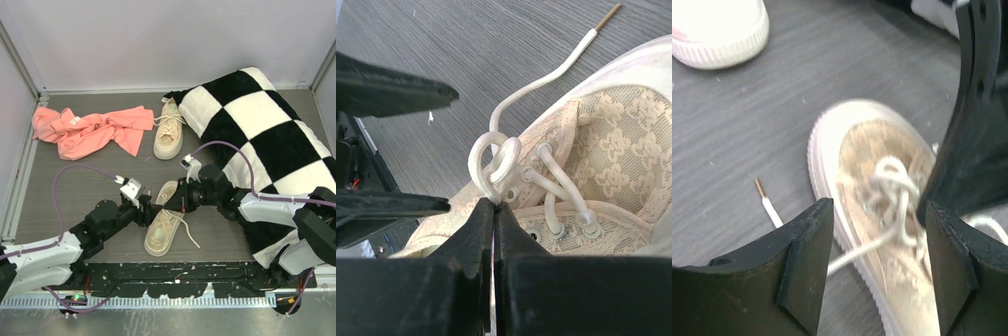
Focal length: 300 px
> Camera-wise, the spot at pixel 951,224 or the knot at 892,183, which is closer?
The spot at pixel 951,224.
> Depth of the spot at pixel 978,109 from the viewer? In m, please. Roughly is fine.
Approximately 0.13 meters.
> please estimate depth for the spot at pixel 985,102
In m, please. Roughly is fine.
Approximately 0.13 meters.
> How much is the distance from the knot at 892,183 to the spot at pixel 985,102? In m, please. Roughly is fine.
Approximately 0.08 meters.
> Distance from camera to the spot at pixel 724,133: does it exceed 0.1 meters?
Yes.
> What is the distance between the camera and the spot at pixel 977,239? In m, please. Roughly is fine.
Approximately 0.09 meters.
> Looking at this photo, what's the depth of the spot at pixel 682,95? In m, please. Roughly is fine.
Approximately 0.28 meters.
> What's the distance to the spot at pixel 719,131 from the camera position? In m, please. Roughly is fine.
Approximately 0.27 meters.
